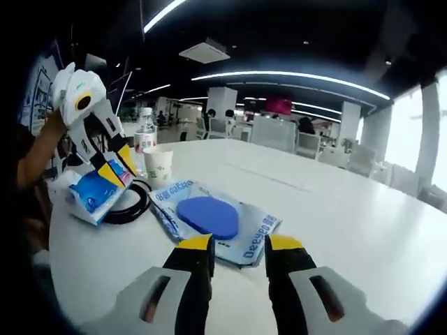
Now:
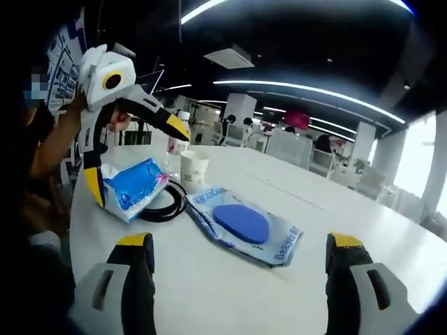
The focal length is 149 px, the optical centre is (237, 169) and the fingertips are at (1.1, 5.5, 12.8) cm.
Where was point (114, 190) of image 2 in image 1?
[79, 195]
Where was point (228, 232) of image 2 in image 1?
[191, 229]
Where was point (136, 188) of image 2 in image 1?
[101, 191]
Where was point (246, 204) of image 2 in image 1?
[214, 195]
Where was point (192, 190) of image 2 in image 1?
[157, 187]
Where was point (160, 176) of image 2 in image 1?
[123, 176]
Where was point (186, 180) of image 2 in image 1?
[152, 177]
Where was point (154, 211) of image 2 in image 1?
[122, 211]
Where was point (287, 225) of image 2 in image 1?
[260, 215]
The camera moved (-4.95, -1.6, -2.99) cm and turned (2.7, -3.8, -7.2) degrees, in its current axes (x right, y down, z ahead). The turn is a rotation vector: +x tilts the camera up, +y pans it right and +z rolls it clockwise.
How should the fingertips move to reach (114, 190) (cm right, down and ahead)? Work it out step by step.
In image 1: (79, 195)
Lens distortion: too large to triangulate
Estimated depth ≈ 15.6 cm
Right of the camera ≈ -17.6 cm
Down from the camera ≈ 3.0 cm
Offset = (right, down, depth) − fingertips = (-17.6, 3.0, 15.6) − (1.1, 5.5, 12.8) = (-18.7, -2.5, 2.8) cm
If I closed now, would that point be between the fingertips? no
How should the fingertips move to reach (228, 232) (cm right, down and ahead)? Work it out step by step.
In image 1: (191, 229)
Lens distortion: too large to triangulate
Estimated depth ≈ 22.6 cm
Right of the camera ≈ -1.6 cm
Down from the camera ≈ 10.3 cm
Offset = (right, down, depth) − fingertips = (-1.6, 10.3, 22.6) − (1.1, 5.5, 12.8) = (-2.7, 4.8, 9.8) cm
If I closed now, would that point be between the fingertips? no
